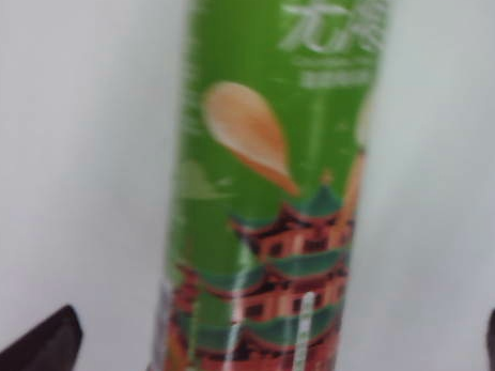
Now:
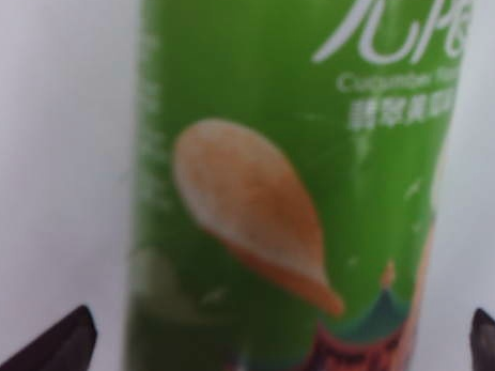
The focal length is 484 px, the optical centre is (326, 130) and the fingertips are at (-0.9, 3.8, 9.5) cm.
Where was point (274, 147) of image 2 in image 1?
[259, 96]
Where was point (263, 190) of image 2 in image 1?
[253, 120]
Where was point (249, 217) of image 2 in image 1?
[244, 135]
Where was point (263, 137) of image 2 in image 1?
[253, 91]
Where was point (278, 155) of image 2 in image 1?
[261, 101]
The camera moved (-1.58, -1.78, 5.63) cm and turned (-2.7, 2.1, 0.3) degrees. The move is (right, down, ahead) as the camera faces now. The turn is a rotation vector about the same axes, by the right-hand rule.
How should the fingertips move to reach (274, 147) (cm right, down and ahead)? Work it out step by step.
In image 1: (259, 96)
Lens distortion: small
Without the rotation = (259, 96) rotated by (2.7, -2.1, -0.3) degrees = (240, 73)
Parallax in y = 73 - 147 = -74 px
Pixels from centre = 73 - 130 = -57 px
Depth = (focal length × move down - pixels from centre × move ahead) / parallax = (484 × (-1.78) - (-57) × 5.63) / (-74) = (-861.52 - (-320.91)) / (-74) = -540.61 / (-74) = 7.3 cm
Right of the camera = (x - centre x) × depth / focal length = (274 - 326) × 7.3 / 484 = -0.8 cm
Down from the camera = (y - centre y) × depth / focal length = (147 - 130) × 7.3 / 484 = 0.3 cm
From the fingertips = (right, down, depth) - fingertips = (-0.8, 0.3, 7.3) - (-0.9, 3.8, 9.5) = (0.1, -3.5, -2.2) cm
Between the fingers? no
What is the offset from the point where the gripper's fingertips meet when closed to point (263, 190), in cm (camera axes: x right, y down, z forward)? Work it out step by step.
In image 1: (253, 120)
Lens distortion: small
Without the rotation = (253, 120) rotated by (2.7, -2.1, -0.3) degrees = (234, 97)
Parallax in y = 97 - 190 = -93 px
Pixels from centre = 97 - 130 = -33 px
Depth = (focal length × move down - pixels from centre × move ahead) / parallax = (484 × (-1.78) - (-33) × 5.63) / (-93) = (-861.52 - (-185.79)) / (-93) = -675.73 / (-93) = 7.3 cm
Right of the camera = (x - centre x) × depth / focal length = (263 - 326) × 7.3 / 484 = -1.0 cm
Down from the camera = (y - centre y) × depth / focal length = (190 - 130) × 7.3 / 484 = 0.9 cm
From the fingertips = (right, down, depth) - fingertips = (-1.0, 0.9, 7.3) - (-0.9, 3.8, 9.5) = (-0.1, -2.9, -2.2) cm
Between the fingers? no
